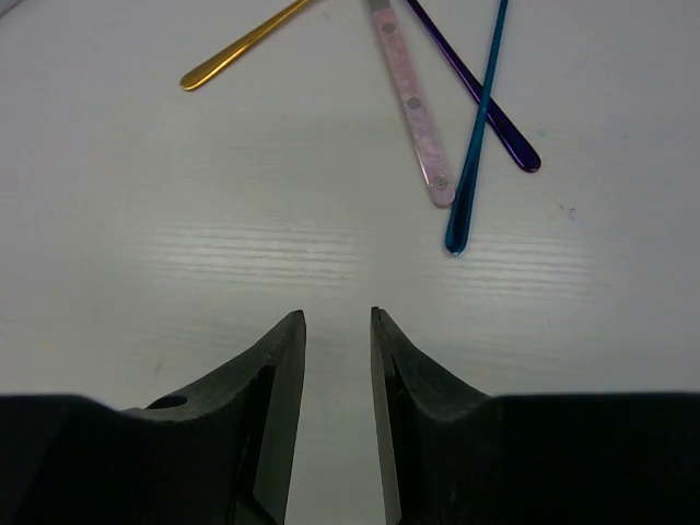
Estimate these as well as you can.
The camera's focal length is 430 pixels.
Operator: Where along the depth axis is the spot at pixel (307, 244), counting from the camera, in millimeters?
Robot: About 240 mm.
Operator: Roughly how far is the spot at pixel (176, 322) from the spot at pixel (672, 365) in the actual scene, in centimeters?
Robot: About 25.9 cm.
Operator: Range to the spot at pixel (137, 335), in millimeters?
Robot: About 247 mm.
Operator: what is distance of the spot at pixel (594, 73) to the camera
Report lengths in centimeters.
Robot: About 23.1 cm.
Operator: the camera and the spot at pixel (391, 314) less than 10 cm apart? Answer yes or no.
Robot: No.
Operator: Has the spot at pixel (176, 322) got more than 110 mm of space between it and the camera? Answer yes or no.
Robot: Yes.
